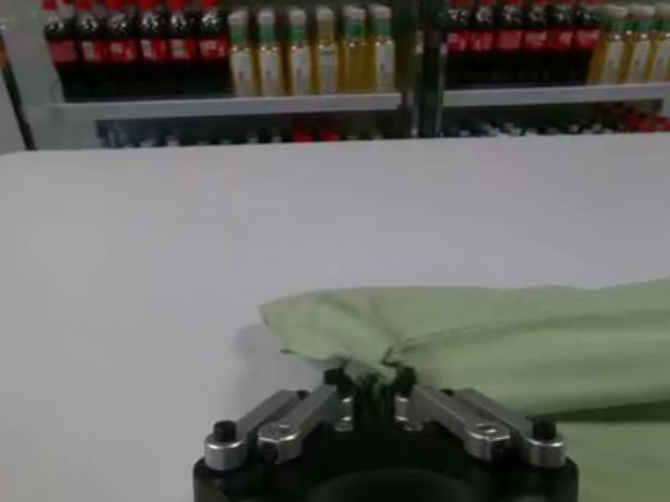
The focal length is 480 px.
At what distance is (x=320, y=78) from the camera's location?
125.9cm

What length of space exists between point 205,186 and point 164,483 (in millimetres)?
328

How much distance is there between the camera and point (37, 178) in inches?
19.82

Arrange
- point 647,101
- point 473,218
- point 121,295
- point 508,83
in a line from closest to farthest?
point 121,295
point 473,218
point 508,83
point 647,101

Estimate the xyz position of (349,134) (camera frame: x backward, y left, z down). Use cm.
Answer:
(-151.3, -4.6, -36.1)

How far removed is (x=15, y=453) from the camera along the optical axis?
21.3 centimetres

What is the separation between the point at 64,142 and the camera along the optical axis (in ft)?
4.347

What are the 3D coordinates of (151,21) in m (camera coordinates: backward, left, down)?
(-1.175, 0.445, -0.555)

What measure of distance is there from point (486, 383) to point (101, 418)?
19.7 centimetres

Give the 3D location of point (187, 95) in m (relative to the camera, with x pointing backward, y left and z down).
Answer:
(-1.243, 0.377, -0.397)

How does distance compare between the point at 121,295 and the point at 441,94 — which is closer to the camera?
the point at 121,295

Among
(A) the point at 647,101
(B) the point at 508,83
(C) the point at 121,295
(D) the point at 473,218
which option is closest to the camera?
(C) the point at 121,295

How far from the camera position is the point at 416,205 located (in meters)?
0.437

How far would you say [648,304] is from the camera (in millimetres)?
293

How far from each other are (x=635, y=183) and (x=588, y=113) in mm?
1253

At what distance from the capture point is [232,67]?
1234 millimetres

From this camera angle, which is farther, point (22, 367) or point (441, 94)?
point (441, 94)

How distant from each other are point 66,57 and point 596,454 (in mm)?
1364

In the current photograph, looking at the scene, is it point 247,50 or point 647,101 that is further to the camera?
point 647,101

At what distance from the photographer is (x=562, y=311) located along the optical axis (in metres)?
0.289

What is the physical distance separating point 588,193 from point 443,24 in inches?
32.61

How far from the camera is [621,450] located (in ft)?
0.723

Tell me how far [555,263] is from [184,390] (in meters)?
0.267
